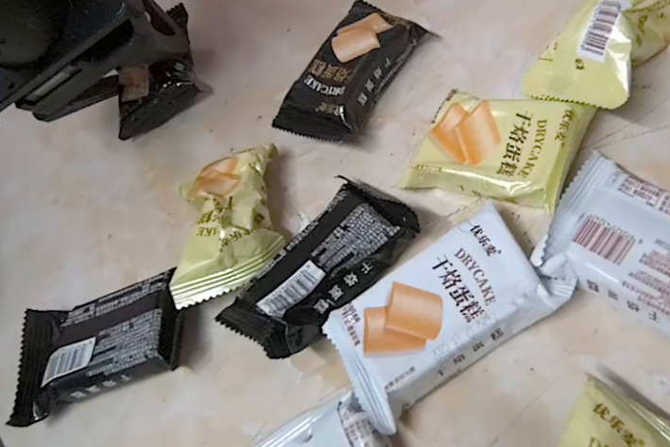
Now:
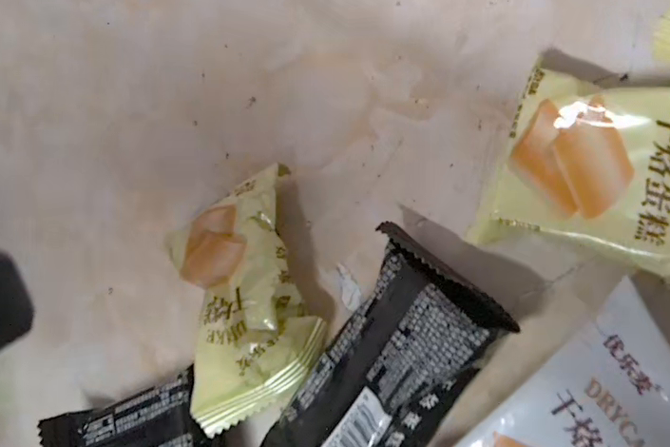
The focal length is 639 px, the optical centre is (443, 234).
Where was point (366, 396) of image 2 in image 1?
[308, 265]
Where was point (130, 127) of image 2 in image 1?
[158, 132]
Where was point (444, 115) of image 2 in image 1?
[391, 127]
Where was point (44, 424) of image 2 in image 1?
[30, 315]
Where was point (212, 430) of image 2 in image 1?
[182, 303]
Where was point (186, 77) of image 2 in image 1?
[211, 103]
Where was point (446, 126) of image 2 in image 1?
[391, 132]
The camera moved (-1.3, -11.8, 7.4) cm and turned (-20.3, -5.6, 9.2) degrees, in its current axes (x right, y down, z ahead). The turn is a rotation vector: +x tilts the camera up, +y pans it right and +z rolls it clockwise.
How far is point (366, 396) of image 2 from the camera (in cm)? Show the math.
In image 1: (308, 265)
Lens distortion: small, but non-square pixels can throw off triangulation
Estimated depth ~ 18.4 cm
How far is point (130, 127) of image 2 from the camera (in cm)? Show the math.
In image 1: (158, 132)
Lens distortion: small, but non-square pixels can throw off triangulation
Estimated depth ~ 27.9 cm
